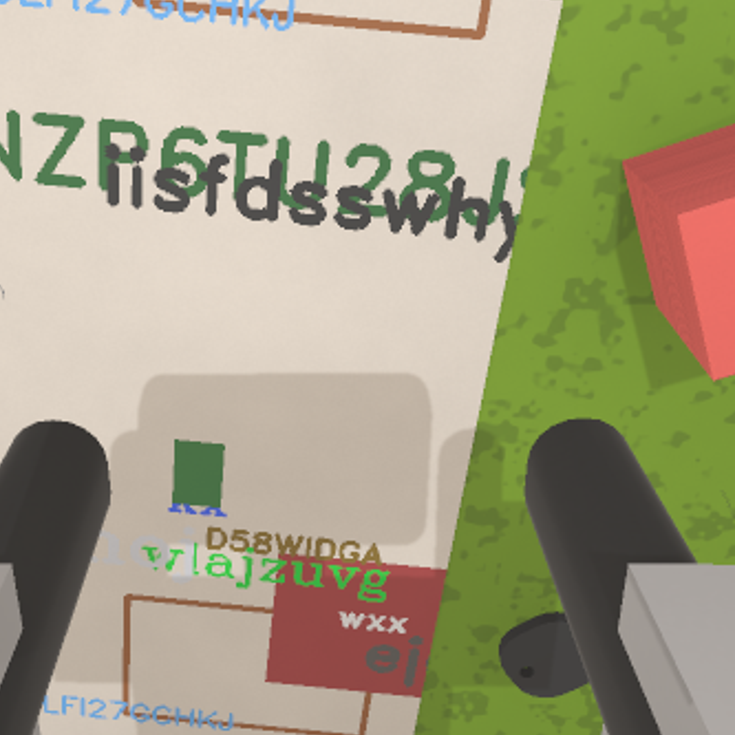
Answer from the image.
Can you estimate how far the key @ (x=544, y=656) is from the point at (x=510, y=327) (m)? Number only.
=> 0.095
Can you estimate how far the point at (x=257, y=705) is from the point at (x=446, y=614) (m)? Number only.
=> 0.061
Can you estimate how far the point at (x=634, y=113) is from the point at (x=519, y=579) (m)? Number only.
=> 0.120
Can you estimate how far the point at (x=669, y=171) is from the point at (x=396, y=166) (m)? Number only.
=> 0.053
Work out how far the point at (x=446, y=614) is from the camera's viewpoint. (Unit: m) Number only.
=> 0.249
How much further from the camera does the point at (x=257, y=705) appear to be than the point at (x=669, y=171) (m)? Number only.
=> 0.085
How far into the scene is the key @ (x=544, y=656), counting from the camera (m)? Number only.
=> 0.252
